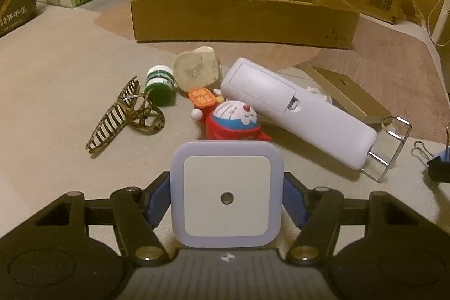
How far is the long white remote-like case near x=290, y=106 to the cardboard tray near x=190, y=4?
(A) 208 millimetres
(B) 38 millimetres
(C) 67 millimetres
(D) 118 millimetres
(A)
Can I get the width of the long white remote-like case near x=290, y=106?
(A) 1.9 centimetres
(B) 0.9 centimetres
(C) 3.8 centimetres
(C)
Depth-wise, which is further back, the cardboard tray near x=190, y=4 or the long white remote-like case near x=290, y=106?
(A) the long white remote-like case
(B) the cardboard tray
(B)
